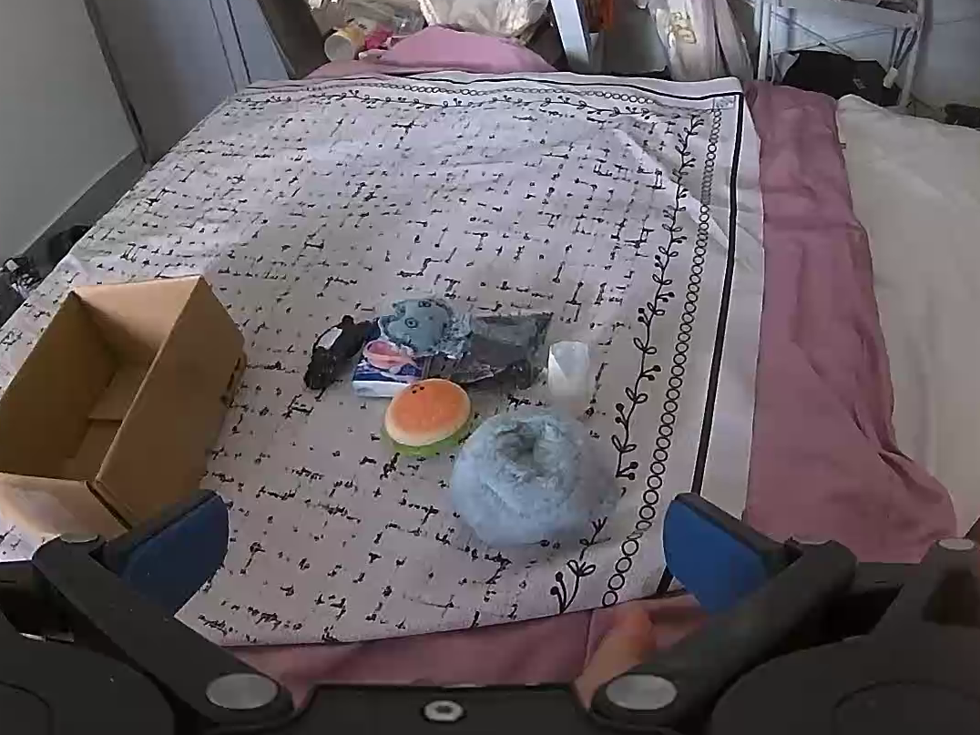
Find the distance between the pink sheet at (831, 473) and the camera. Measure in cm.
37 centimeters

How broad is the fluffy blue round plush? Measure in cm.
9 centimeters

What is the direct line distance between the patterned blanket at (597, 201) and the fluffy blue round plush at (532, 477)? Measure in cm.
36 centimeters

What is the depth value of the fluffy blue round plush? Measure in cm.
37 centimeters

